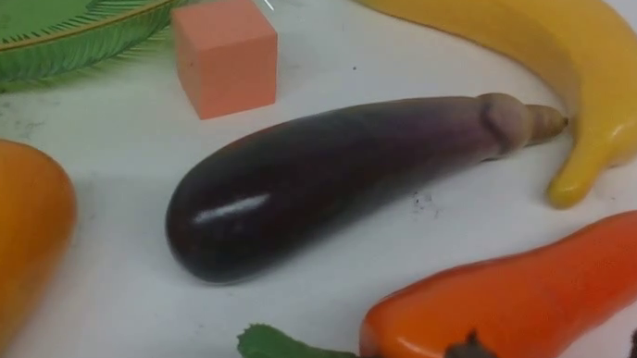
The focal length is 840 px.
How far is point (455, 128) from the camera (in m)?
0.300
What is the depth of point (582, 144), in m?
0.309
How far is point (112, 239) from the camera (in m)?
0.307
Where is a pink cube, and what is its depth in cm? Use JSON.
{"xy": [226, 35], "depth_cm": 33.5}
